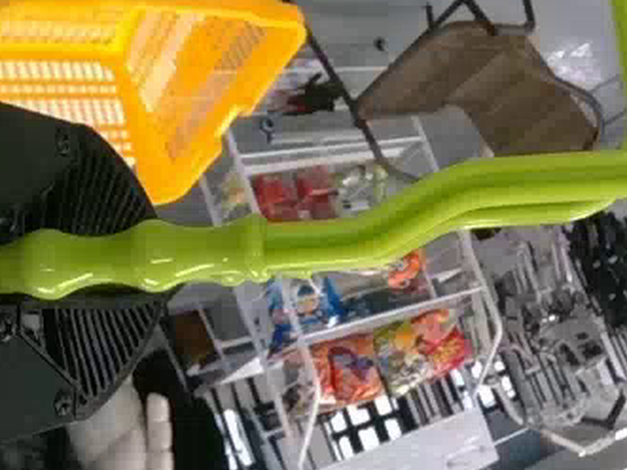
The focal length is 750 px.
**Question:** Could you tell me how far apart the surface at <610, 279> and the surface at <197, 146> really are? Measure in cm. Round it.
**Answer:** Looks like 416 centimeters.

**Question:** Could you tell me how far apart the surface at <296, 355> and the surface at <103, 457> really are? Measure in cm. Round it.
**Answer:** Looks like 191 centimeters.

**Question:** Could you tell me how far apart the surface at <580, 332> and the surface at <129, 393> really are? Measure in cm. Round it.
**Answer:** Looks like 237 centimeters.

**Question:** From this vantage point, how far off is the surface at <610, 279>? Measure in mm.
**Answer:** The depth is 4475 millimeters.

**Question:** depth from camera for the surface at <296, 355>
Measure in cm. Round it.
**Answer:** Close to 214 centimeters.

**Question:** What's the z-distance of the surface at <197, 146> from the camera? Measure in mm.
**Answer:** Approximately 835 millimeters.

